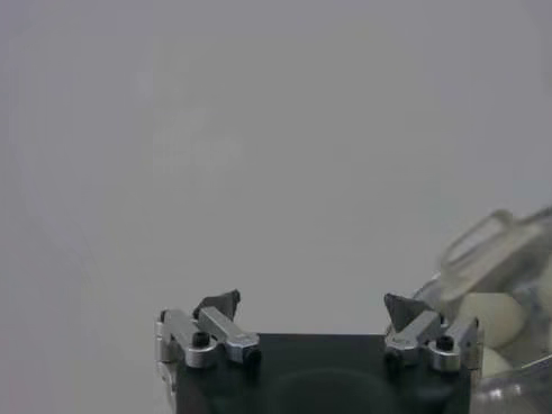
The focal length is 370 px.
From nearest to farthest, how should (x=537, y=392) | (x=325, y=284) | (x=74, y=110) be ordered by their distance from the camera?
(x=537, y=392)
(x=325, y=284)
(x=74, y=110)

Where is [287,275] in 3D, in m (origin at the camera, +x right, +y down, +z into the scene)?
(0.021, 0.123, 0.673)

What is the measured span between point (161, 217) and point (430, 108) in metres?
0.548

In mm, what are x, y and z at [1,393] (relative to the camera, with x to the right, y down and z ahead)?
(-482, 328, 675)

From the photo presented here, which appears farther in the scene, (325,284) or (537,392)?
(325,284)

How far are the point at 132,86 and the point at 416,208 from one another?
0.581 m

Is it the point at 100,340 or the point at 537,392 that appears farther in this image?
the point at 100,340

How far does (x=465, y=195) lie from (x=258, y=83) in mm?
447

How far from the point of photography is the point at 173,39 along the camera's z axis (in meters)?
0.719

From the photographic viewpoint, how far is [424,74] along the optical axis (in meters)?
0.698

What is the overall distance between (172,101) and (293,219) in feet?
1.054

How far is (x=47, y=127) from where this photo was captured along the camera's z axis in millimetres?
717

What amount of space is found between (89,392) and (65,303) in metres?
0.162

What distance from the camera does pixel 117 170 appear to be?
0.712 meters

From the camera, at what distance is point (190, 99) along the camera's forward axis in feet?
2.344

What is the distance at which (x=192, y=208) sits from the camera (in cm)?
69.7

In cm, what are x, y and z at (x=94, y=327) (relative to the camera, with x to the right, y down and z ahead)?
(-32.4, 21.7, 68.0)

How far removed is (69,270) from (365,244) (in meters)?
0.546

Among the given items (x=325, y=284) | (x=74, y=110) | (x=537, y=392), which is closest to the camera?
(x=537, y=392)

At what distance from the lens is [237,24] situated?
724 millimetres

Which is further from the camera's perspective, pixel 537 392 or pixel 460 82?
pixel 460 82

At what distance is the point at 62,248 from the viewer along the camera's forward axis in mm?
701

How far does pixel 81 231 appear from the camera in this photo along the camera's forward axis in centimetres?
70.3
